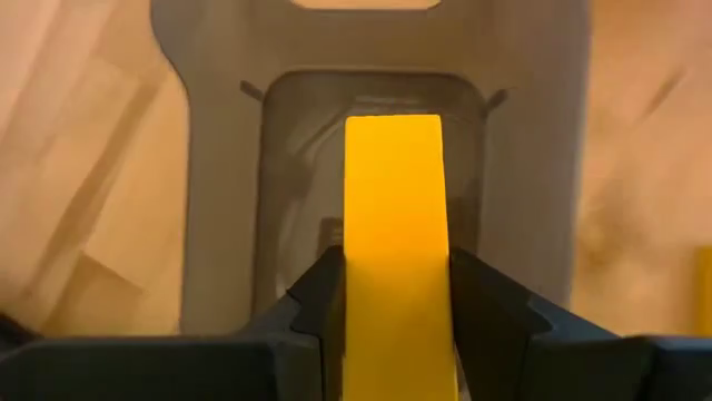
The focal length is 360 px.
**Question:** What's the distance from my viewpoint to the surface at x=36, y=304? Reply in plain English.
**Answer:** Depth: 7.9 inches.

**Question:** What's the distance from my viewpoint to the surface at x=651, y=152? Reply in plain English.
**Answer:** Depth: 7.5 inches.

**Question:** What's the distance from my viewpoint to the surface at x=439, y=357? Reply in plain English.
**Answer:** Depth: 3.6 inches.

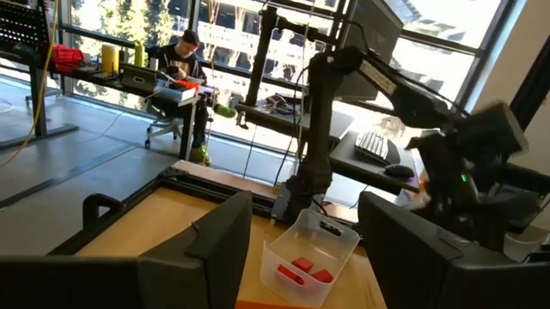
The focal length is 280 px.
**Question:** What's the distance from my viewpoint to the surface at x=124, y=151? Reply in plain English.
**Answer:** Depth: 108.9 inches.

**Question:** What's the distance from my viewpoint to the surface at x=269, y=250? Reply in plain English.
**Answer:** Depth: 19.4 inches.

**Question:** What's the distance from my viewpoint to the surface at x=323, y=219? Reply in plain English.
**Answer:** Depth: 25.6 inches.

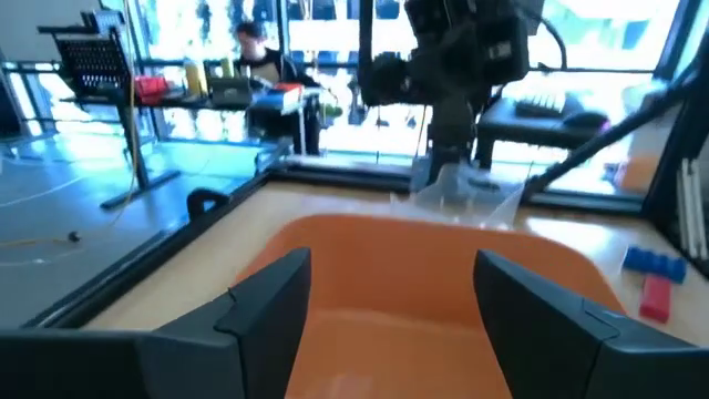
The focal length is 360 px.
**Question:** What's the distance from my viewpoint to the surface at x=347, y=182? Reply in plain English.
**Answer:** Depth: 29.4 inches.

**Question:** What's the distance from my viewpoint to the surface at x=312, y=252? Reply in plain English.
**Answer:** Depth: 14.8 inches.

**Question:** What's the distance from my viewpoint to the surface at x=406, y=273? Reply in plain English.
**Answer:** Depth: 14.8 inches.

